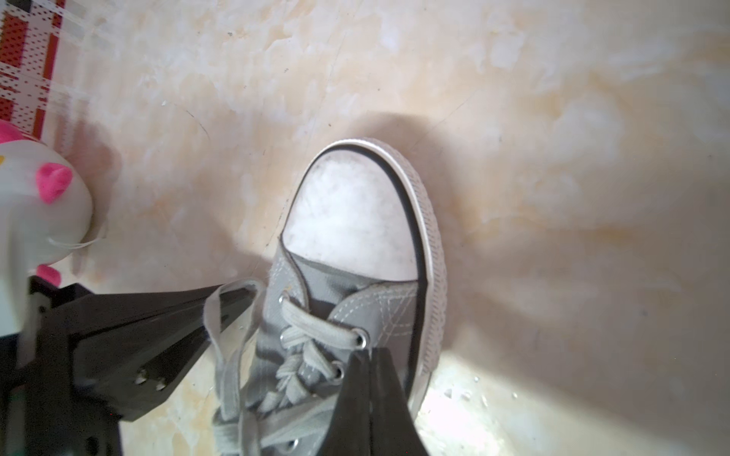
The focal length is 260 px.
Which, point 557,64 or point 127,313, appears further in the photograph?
point 127,313

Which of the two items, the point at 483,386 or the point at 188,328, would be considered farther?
the point at 188,328

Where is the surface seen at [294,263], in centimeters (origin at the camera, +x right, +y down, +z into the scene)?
(-3.4, 1.7, 12.0)

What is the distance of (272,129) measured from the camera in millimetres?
188

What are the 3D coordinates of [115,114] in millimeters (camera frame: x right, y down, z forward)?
(-291, -118, 295)

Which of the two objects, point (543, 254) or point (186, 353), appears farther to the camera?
point (186, 353)

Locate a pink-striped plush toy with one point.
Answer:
[43,205]

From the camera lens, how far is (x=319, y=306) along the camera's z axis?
0.370 feet

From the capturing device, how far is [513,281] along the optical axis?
11.8cm

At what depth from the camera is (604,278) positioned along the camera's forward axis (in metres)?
0.10

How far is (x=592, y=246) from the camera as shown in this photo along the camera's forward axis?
10.6cm

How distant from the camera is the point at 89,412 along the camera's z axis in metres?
0.12

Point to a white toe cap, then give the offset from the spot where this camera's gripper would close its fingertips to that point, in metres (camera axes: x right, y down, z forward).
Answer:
[351, 213], offset (-0.007, -0.055, 0.017)

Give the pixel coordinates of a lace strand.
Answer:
[284,418]

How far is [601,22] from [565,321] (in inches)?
4.78

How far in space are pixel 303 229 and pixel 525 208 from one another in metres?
0.10

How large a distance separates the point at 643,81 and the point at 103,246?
0.45 m

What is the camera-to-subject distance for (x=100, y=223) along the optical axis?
292 mm

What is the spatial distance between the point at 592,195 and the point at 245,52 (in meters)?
0.25

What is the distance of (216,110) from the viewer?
21.8 centimetres
